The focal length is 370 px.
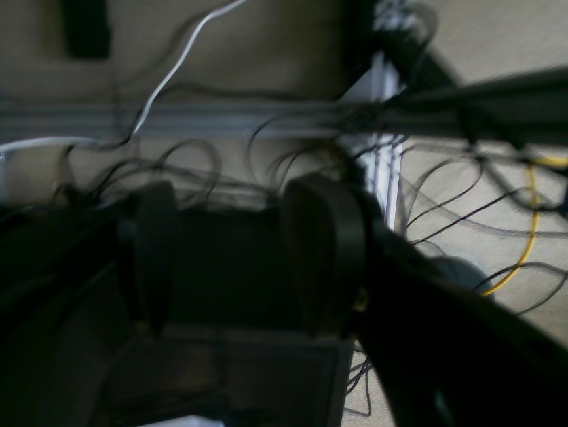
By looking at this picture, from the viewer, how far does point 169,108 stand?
75.1cm

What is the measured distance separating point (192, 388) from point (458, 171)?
750 millimetres

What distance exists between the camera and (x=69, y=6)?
711mm

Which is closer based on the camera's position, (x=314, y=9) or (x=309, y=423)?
(x=309, y=423)

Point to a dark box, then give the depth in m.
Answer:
(220,387), 0.350 m

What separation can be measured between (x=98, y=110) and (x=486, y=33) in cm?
80.3

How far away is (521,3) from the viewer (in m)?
0.776

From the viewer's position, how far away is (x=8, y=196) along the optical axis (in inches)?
31.11

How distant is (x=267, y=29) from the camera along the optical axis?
74.1 centimetres

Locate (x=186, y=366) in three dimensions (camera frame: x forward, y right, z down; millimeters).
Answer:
(342, -94, 147)

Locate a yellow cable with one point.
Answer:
[526,252]

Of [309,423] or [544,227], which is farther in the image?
[544,227]

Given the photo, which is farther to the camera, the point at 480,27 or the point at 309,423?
the point at 480,27

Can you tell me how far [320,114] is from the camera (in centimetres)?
76.4

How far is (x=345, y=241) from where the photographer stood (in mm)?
86

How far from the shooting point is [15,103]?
745 mm

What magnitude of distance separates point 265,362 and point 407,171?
0.634 m

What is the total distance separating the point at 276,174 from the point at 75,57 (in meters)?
0.483

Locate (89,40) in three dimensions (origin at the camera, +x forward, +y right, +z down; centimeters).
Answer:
(72.7, -39.8, -35.3)
